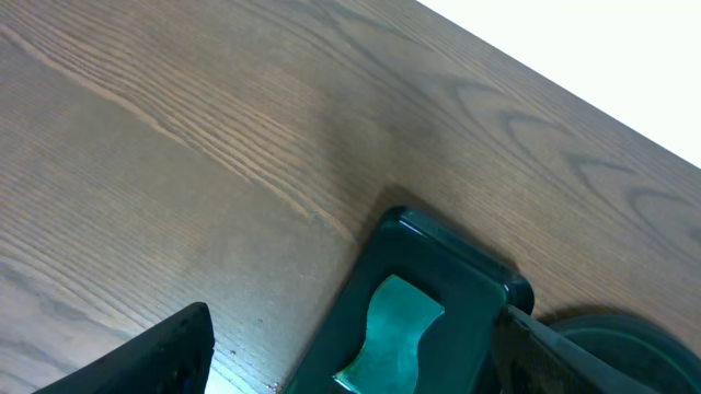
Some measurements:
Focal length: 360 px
more remote of pixel <346, 186> and the sponge at <394, 328>: Pixel <346, 186>
3D dist pixel <305, 186> to the sponge at <394, 328>: 18 cm
Distance (pixel <460, 204>, pixel <503, 193>): 6 cm
